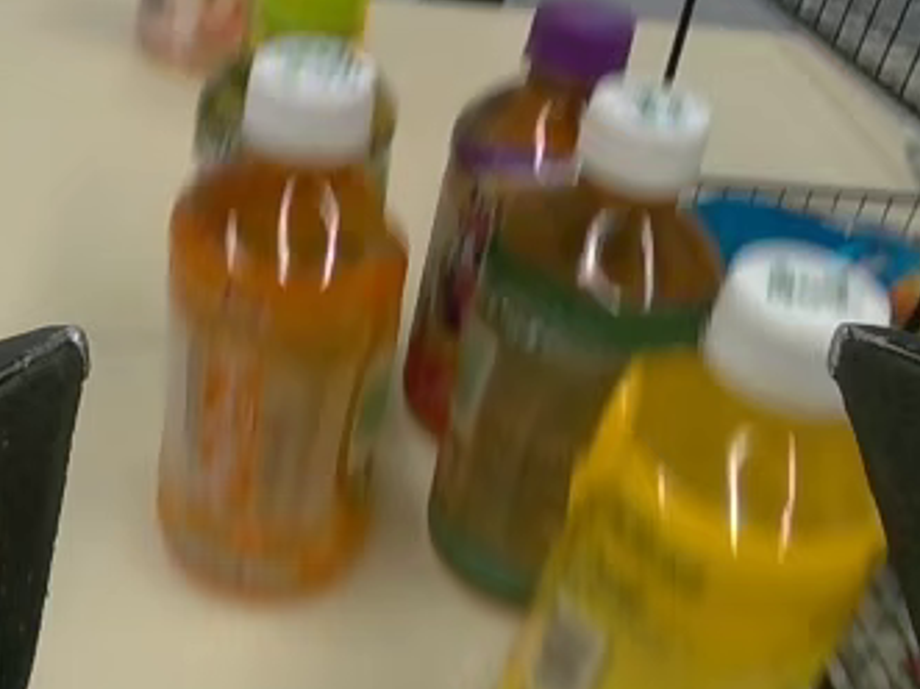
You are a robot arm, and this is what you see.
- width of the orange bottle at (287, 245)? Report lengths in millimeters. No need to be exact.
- I'd put it at 57 millimetres.
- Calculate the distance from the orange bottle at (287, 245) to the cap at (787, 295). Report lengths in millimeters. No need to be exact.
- I'd say 113 millimetres.
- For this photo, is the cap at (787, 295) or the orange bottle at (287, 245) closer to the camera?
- The closer one is the cap.
